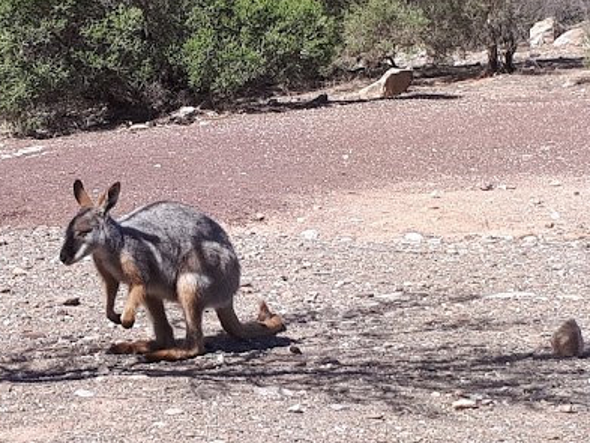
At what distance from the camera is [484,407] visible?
7.08 metres

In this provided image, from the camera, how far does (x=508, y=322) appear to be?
29.9 ft

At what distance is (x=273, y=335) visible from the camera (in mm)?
8750

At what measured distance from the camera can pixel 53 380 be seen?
24.8 ft

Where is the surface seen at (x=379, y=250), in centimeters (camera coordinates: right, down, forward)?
(72, 25, 1184)

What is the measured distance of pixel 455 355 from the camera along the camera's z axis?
8.24 meters

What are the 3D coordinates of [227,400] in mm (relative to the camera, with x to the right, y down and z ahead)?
(-357, 945, 7113)

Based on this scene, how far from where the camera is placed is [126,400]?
7068mm

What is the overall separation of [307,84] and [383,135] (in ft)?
27.2

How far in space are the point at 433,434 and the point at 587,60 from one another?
79.7 ft

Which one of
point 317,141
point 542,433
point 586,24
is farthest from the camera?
point 586,24

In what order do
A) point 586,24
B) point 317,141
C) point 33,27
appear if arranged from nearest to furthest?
point 317,141 < point 33,27 < point 586,24

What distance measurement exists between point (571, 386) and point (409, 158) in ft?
32.0

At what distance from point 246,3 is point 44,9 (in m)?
3.44

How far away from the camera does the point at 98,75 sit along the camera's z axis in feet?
75.8

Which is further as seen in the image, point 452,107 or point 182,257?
point 452,107

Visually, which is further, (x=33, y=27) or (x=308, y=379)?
(x=33, y=27)

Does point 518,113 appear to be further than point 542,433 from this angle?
Yes

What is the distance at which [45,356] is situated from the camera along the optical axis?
27.1 feet

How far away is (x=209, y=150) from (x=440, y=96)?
846 centimetres

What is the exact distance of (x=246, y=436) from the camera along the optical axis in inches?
255

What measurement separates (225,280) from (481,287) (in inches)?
111

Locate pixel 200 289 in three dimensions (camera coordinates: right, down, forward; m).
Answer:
(-0.55, 0.40, 7.86)
